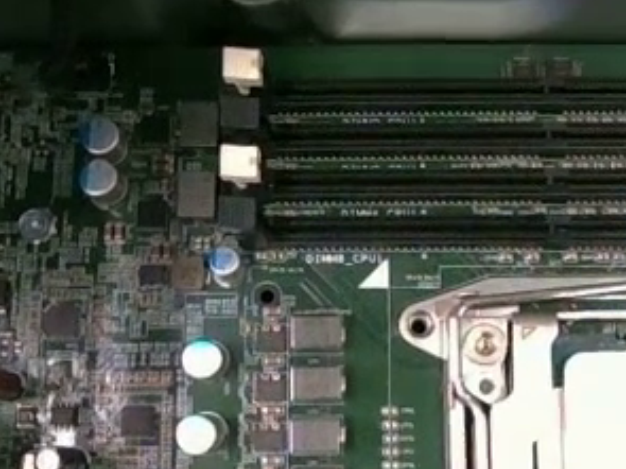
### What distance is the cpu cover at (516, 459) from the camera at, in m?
about 0.161 meters

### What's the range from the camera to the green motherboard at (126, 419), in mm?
about 173 millimeters

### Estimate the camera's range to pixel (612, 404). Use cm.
about 16.1 centimeters

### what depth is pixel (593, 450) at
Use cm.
about 15.9 centimeters

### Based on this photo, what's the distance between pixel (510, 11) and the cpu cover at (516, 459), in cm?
about 9.5 centimeters

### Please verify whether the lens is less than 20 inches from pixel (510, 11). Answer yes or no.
yes

